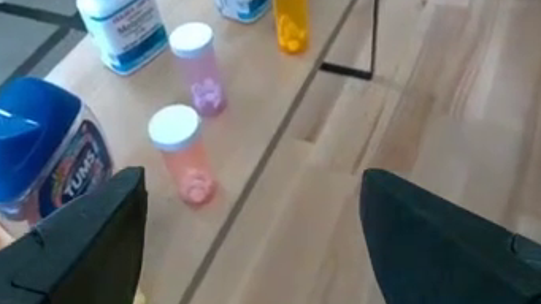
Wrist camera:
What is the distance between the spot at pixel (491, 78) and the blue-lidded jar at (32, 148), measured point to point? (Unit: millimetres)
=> 454 millimetres.
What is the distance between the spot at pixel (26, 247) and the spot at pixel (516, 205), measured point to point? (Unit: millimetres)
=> 443 millimetres.
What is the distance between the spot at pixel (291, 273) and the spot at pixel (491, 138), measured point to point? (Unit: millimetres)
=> 222 millimetres.
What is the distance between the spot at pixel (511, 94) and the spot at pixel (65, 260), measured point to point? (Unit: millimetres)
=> 526 millimetres.
